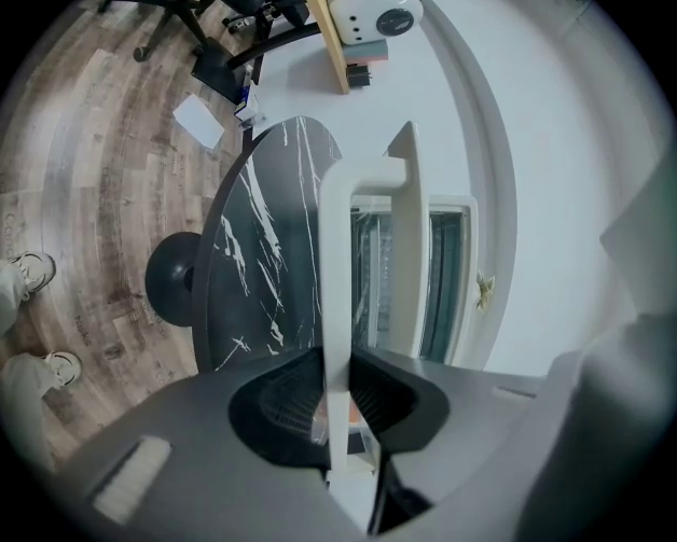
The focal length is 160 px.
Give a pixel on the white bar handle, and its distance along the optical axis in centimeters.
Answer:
(339, 318), 7.9 centimeters

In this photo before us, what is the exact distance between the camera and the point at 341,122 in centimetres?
67.9

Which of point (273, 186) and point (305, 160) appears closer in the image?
point (273, 186)

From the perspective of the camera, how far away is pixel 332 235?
2.91 inches

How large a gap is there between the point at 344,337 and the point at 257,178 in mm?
124

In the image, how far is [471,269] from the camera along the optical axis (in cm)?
24.2

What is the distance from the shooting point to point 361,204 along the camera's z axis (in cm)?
27.0

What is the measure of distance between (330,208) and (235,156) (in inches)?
45.83

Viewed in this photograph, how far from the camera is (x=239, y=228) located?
0.093 m

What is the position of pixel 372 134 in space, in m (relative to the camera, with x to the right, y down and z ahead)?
(0.174, -0.692, 0.667)

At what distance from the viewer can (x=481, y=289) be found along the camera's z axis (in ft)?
0.945

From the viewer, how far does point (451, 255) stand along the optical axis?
28.4 cm

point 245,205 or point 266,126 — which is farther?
point 266,126

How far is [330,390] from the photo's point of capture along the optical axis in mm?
84

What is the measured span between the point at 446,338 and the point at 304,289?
31.0cm

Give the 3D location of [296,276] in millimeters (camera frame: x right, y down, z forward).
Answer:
(-45, 6, 173)

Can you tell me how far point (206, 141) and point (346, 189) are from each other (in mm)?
1052
